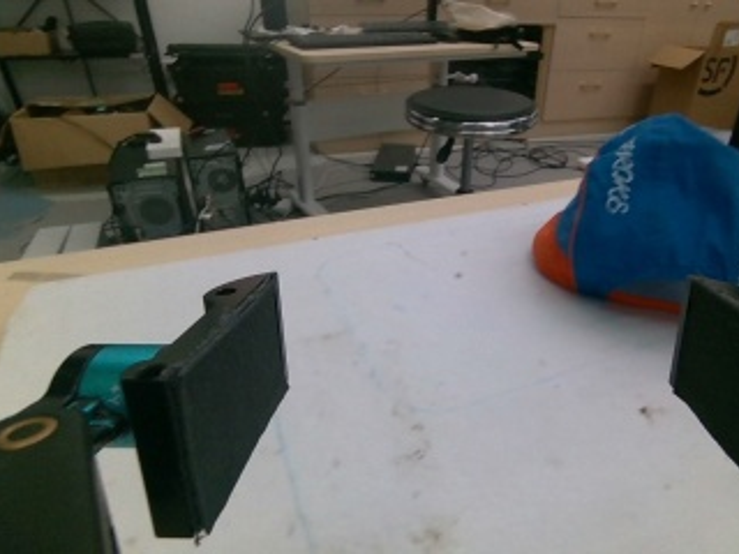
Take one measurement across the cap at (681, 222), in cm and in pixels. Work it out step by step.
True size ≈ 11.3 cm
Edges: (678, 304), (687, 118)
Apparent size = √((687 − 678)² + (304 − 118)²) = 186 px
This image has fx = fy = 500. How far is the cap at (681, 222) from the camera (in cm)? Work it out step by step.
Depth = focal length × true size ÷ apparent size = 500 × 11.3 ÷ 186 = 30.4 cm
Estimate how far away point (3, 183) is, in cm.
211.0
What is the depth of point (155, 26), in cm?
249.6
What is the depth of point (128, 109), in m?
2.21
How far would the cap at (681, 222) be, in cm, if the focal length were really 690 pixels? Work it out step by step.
Depth = focal length × true size ÷ apparent size = 690 × 11.3 ÷ 186 = 41.9 cm
